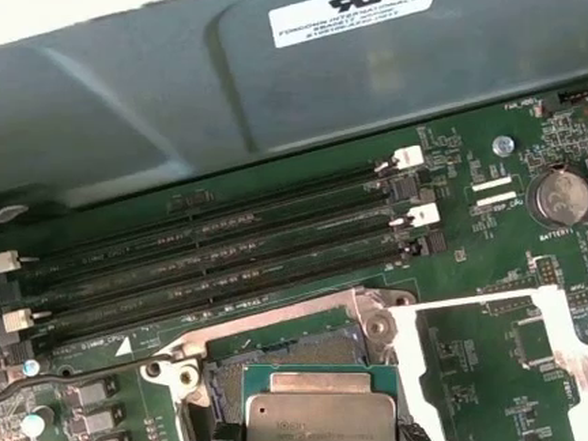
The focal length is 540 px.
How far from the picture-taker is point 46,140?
0.133 meters

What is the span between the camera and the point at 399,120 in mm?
196

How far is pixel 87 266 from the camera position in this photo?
197 mm

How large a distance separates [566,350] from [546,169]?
76 mm

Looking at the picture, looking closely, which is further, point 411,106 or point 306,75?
point 411,106

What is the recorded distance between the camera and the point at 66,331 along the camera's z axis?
19.4 centimetres

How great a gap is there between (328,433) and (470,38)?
0.352 feet

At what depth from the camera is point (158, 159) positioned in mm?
176

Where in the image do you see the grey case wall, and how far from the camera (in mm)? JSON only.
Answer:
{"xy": [127, 87], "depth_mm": 103}

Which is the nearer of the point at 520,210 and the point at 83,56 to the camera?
the point at 83,56

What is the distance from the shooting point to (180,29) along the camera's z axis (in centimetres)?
8.4

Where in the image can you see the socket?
(289,358)

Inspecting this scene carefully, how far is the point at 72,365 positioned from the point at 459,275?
0.146 m

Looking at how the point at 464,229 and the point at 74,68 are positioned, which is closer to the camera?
the point at 74,68

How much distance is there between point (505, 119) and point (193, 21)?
0.503 feet

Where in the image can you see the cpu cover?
(479, 306)

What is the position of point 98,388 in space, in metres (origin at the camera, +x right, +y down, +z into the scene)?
(-0.069, 0.059, 0.188)

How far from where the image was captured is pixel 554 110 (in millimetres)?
203

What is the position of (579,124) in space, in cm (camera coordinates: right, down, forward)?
(10.8, -3.6, 20.3)

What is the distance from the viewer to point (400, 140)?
20.1cm
